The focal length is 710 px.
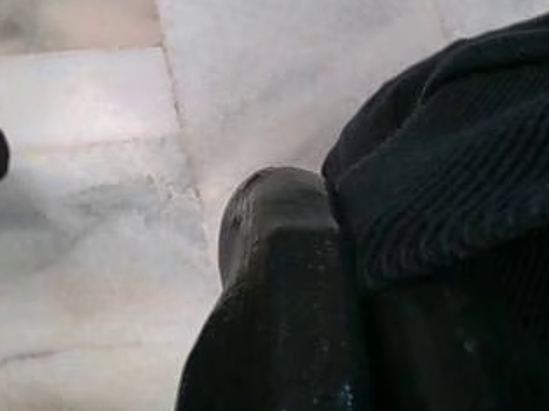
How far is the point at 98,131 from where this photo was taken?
782 mm

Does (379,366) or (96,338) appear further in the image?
(96,338)

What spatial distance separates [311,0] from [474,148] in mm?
793

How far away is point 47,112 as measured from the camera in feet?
2.59

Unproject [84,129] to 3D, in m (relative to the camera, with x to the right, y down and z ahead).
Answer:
(-0.210, -0.085, 0.783)

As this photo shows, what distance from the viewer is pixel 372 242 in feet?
0.22

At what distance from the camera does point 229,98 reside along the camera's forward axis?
79.0 cm

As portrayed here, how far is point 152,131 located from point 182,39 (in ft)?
0.39

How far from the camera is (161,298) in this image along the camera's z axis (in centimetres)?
73.3

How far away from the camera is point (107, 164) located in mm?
771

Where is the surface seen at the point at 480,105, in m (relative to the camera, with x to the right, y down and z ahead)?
(0.024, -0.012, 0.080)

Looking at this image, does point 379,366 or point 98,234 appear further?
point 98,234

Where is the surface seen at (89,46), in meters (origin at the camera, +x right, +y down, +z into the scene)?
(-0.214, -0.185, 0.810)

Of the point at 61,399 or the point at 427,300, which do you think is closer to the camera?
the point at 427,300

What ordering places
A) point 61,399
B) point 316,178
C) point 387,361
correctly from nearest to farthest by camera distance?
point 387,361 → point 316,178 → point 61,399

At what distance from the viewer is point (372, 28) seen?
0.81 metres

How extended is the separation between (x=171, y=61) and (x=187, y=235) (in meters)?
0.21

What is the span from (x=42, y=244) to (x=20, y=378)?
0.14 m

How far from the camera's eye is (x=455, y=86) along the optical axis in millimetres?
87

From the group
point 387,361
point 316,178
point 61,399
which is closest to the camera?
point 387,361

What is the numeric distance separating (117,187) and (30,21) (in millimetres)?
235

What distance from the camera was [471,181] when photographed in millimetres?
65
